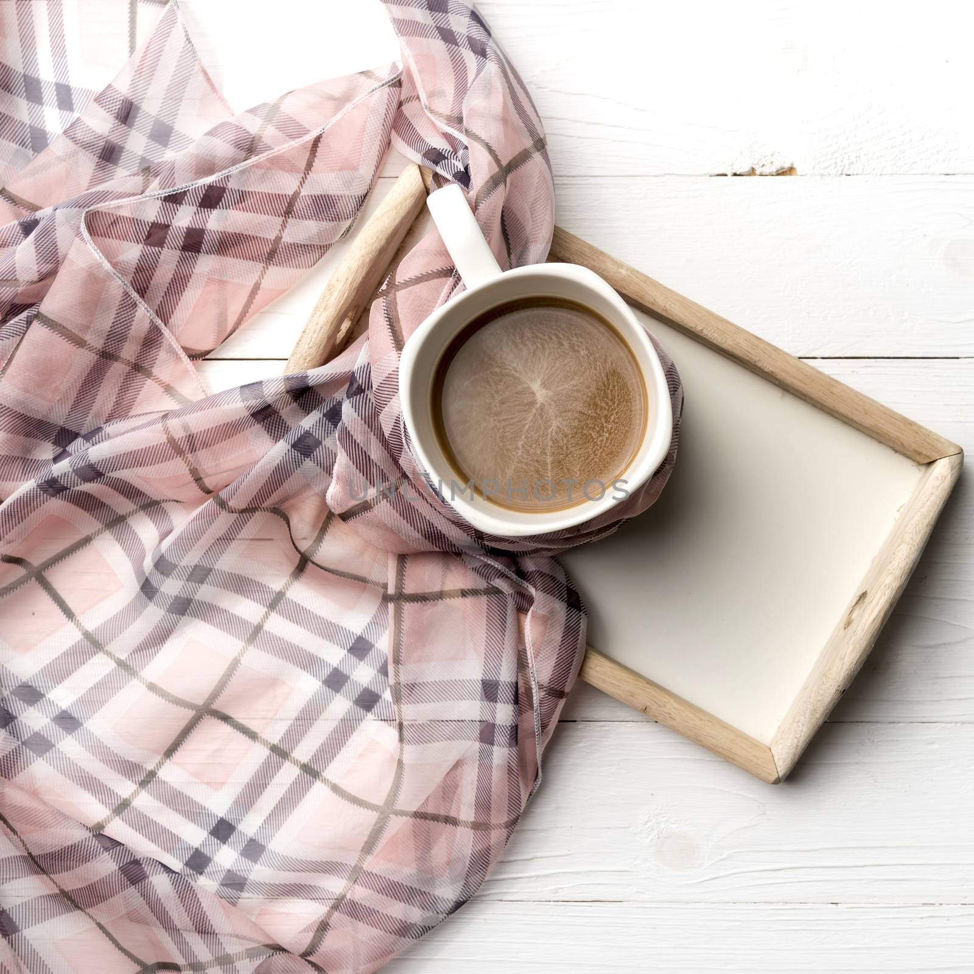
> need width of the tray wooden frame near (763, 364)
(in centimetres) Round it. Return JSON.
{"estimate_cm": 14}
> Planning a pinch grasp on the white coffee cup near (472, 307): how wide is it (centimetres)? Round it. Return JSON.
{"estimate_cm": 9}
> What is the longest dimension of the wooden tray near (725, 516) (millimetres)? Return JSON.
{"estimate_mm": 251}
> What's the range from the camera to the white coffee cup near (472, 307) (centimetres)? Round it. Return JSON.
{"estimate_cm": 46}
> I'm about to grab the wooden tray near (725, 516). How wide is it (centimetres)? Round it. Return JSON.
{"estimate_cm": 15}
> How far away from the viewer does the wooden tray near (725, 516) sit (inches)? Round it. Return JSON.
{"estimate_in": 20}
